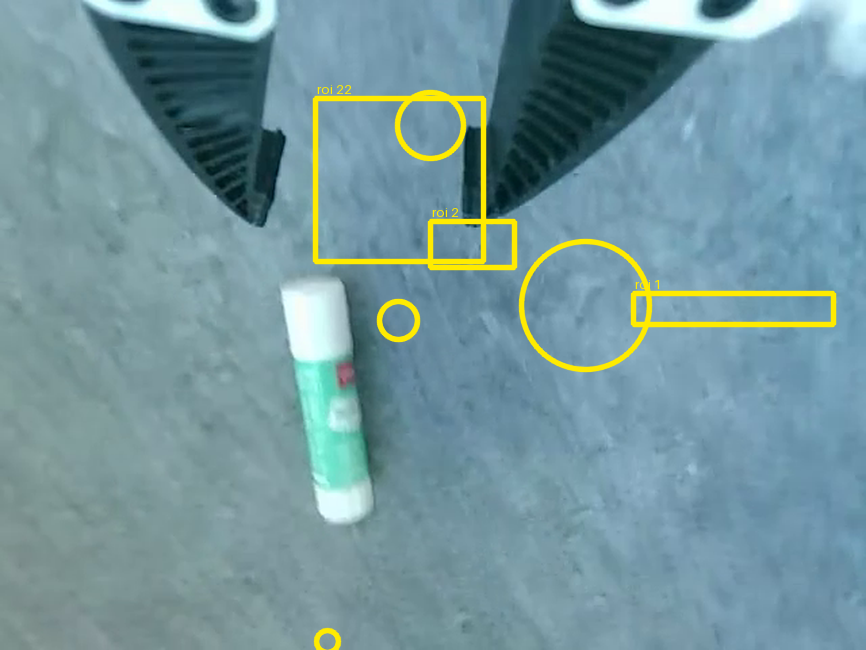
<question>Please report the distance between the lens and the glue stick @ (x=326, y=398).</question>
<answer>20.2cm</answer>
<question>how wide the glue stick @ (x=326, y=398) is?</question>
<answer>1.9cm</answer>
